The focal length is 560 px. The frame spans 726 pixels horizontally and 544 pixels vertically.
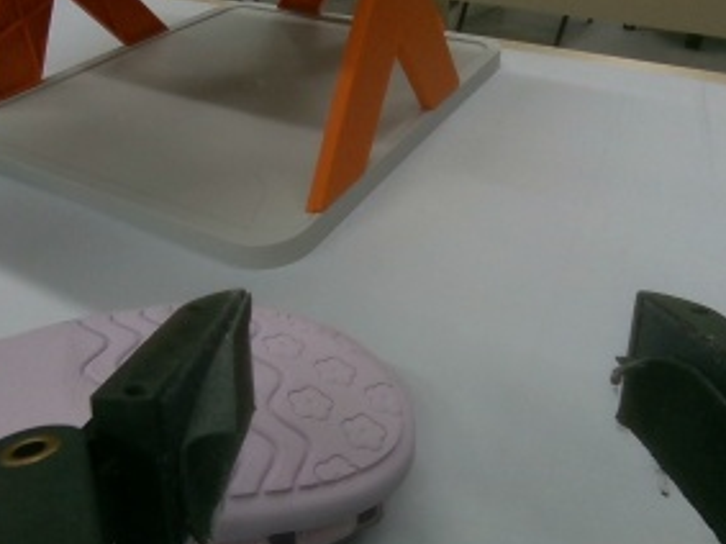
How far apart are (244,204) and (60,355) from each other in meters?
0.133

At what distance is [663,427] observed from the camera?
8.4cm

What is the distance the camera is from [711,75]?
35.0 cm

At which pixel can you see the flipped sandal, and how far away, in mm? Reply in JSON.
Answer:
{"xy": [32, 386], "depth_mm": 123}

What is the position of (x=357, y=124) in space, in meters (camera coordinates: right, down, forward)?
(-0.002, -0.063, 0.239)

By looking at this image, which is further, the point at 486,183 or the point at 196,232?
the point at 486,183

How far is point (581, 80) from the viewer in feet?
1.150

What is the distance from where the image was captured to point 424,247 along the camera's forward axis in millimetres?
235

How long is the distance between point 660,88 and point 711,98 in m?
0.030

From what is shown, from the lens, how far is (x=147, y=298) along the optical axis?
221 mm

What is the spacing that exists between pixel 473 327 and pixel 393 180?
0.333ft

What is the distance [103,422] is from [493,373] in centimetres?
14.2

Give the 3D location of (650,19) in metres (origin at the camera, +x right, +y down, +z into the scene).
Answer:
(0.701, -0.616, 1.336)

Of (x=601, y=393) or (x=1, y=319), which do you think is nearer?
(x=601, y=393)

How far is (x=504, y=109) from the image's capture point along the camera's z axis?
327mm

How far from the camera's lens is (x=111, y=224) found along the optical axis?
0.258m

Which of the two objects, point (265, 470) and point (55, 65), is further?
point (55, 65)

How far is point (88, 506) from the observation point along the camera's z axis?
53 millimetres
